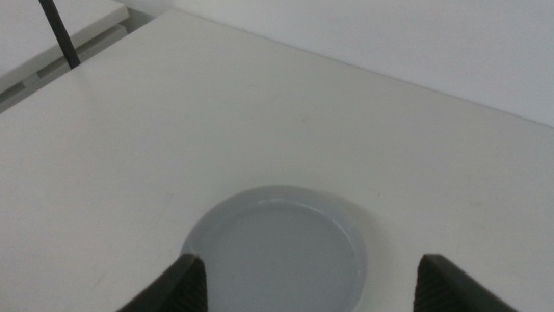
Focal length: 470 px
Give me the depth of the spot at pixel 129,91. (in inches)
28.0
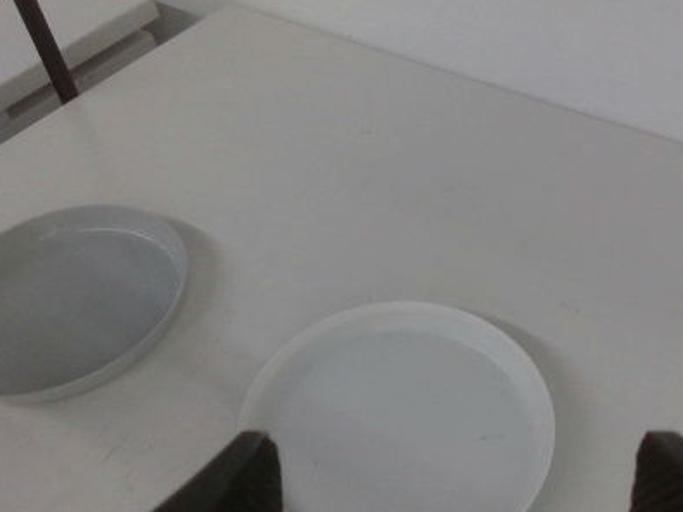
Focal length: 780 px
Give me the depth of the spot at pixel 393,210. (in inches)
23.8
